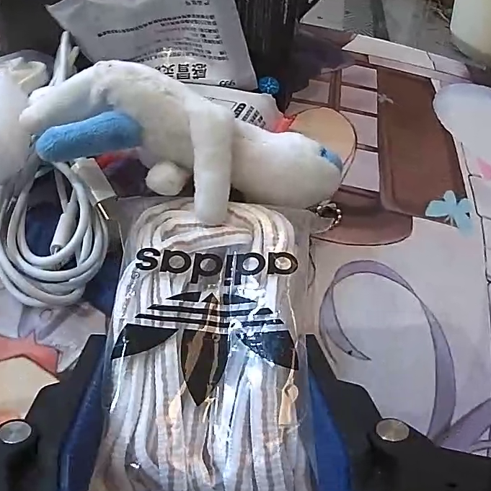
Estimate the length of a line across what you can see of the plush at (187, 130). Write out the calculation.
True span ≈ 3.2 cm
Edge pixels: (161, 193), (202, 96)
Apparent span = √((202 - 161)² + (193 - 96)²) = 105 px
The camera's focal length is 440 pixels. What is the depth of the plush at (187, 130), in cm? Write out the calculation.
Distance = focal length × true span / apparent span = 440 × 3.2 / 105 = 13.4 cm
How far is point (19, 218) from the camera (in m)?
0.143
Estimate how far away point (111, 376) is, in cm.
10.2
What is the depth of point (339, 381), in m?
0.093
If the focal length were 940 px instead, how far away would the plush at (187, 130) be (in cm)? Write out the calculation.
Distance = focal length × true span / apparent span = 940 × 3.2 / 105 = 28.6 cm
